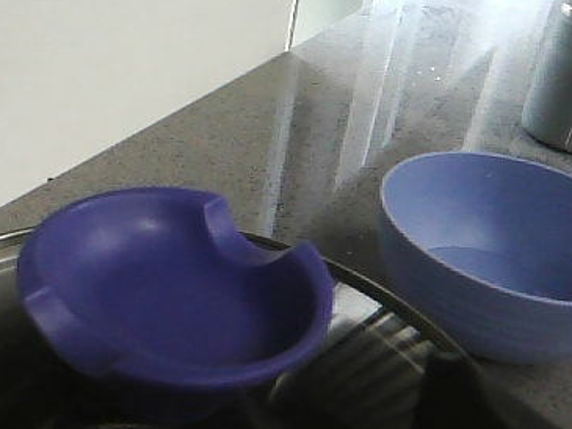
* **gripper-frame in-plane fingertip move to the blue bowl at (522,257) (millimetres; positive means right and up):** (215, -141)
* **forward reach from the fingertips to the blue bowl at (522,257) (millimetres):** 336
